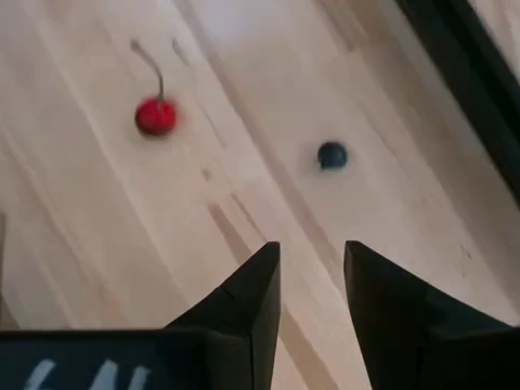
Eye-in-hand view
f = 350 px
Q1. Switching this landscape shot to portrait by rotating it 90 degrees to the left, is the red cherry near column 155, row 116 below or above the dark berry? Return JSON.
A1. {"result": "below"}

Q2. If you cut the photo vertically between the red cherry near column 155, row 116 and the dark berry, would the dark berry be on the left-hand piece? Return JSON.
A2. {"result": "no"}

